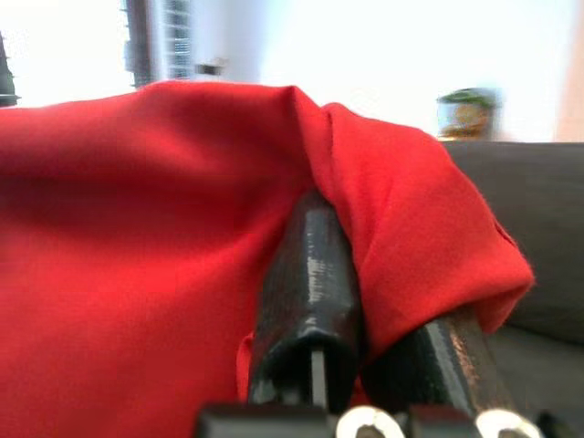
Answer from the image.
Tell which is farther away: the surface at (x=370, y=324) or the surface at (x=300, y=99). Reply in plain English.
Farther: the surface at (x=300, y=99)
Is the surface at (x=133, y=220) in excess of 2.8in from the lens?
yes
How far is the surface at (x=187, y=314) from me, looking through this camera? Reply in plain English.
About 3.2in from the camera.
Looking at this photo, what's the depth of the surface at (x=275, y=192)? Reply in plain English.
Somewhere near 3.6in.
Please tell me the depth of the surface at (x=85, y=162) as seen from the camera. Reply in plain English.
It's about 3.5in away.
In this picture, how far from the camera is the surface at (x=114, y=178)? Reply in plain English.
3.6in or so.
